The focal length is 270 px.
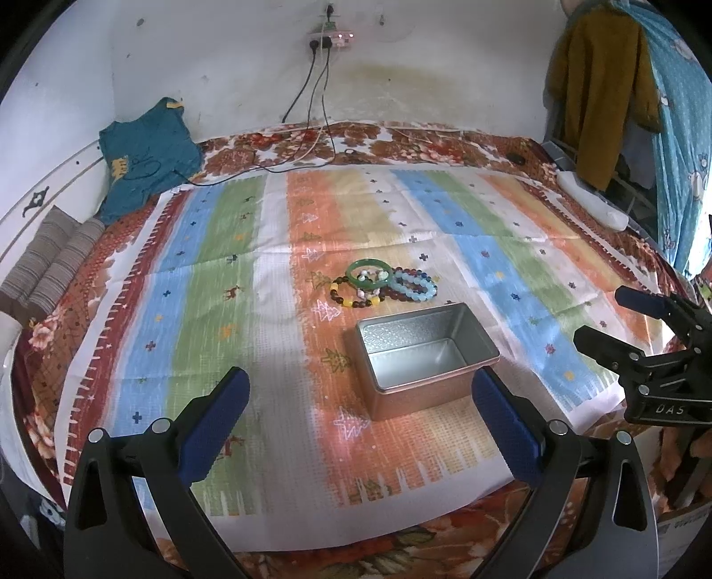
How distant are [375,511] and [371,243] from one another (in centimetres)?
42.9

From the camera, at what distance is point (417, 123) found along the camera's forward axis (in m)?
1.021

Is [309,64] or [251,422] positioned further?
[309,64]

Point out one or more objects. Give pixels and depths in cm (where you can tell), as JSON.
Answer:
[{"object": "teal garment", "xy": [147, 152], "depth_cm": 65.3}, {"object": "floral bedspread", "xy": [401, 143], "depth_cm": 93.2}, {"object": "striped cloth", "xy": [214, 285], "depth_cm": 40.3}, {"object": "striped pillow", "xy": [54, 263]}, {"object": "green bangle", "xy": [370, 272]}, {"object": "light blue bead bracelet", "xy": [414, 290]}]

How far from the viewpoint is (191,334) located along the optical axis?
1.091 ft

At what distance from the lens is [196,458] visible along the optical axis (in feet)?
0.204

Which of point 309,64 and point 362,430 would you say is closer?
point 362,430

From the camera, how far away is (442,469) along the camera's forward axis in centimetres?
22.5

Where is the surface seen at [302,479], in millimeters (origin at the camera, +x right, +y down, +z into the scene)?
(-56, 178, 214)

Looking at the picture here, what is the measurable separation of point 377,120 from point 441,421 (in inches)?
44.76

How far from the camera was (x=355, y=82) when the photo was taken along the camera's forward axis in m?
0.864

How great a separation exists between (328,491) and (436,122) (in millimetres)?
1321

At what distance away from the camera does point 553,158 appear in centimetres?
98.6

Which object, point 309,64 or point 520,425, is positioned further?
point 309,64

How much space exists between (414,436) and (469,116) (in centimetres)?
132.1

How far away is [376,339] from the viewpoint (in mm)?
319

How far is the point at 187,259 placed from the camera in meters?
0.445

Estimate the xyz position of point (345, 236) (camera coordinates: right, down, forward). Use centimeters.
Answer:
(-3.0, -11.0, 51.8)
